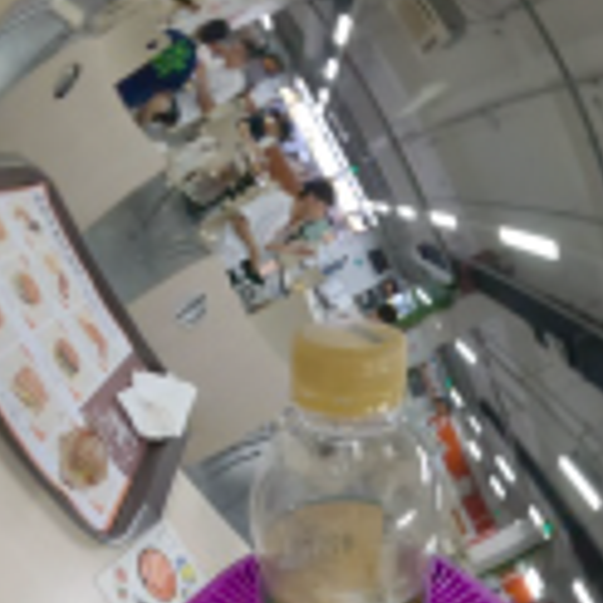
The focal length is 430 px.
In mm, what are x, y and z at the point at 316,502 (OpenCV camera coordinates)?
(3, 43, 85)

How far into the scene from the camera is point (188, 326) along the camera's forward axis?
0.615 metres

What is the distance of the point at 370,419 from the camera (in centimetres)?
8.8

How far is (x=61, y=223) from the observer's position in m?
0.459

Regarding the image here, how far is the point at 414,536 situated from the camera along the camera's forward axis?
8.4cm

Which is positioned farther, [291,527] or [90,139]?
[90,139]

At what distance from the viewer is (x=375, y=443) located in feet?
0.289

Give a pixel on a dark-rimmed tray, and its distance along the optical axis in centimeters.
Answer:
[22, 311], 33.4 centimeters

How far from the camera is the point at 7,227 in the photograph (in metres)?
0.354

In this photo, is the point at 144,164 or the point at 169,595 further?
the point at 144,164

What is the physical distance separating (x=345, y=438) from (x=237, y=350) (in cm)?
56.1

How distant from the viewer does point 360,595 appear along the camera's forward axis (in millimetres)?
83

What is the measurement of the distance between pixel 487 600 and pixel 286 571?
0.054 m

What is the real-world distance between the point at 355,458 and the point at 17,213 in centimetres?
45.4

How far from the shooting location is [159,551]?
359mm

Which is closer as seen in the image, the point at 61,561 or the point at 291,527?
the point at 291,527

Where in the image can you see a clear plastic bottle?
[335, 507]

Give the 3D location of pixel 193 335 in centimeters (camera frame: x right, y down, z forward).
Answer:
(-15.9, 4.6, 61.8)

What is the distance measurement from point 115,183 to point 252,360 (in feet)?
1.160
